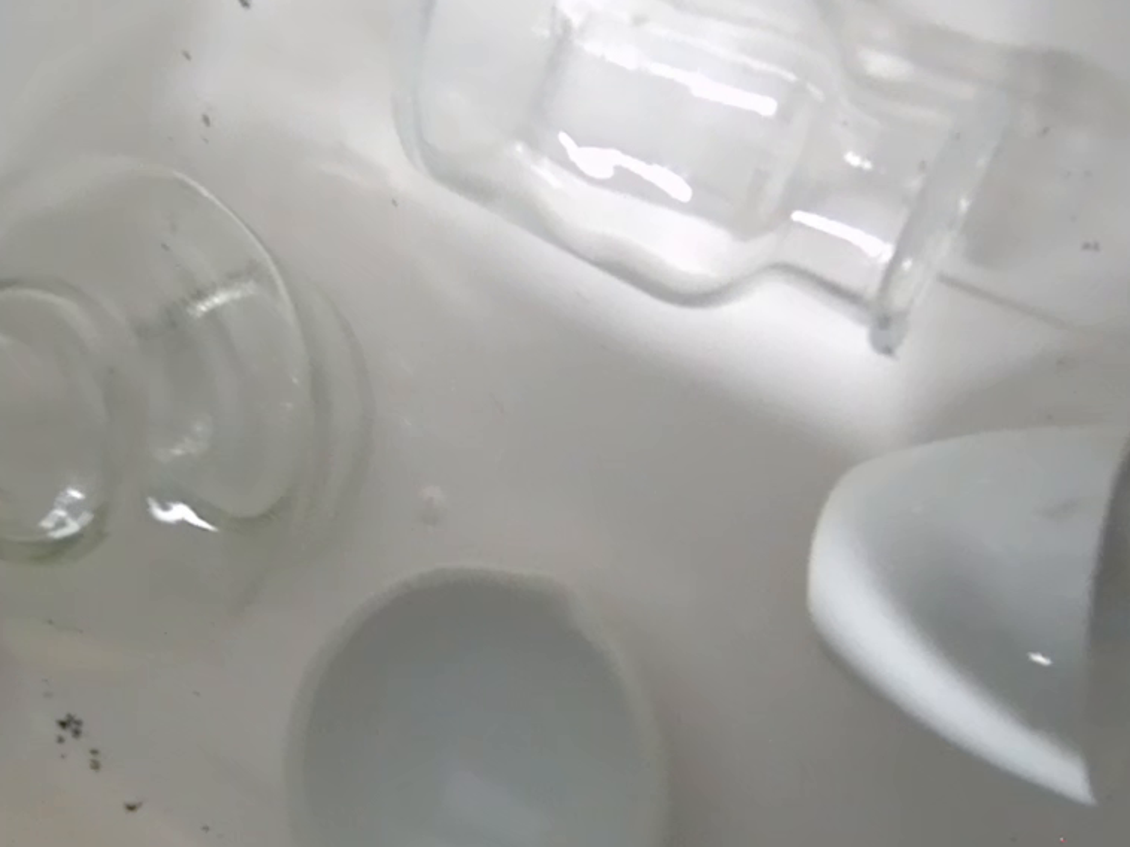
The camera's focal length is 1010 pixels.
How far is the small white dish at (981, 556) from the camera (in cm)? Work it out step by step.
Real size ≈ 4.6 cm
Edge pixels: (944, 736), (1009, 432)
Size in the image = √((1009 − 944)² + (736 − 432)²) = 311 px
Distance = focal length × real size ÷ size in the image = 1010 × 4.6 ÷ 311 = 14.9 cm
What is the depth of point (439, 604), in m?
0.17
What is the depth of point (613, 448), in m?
0.17
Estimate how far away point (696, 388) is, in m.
0.17
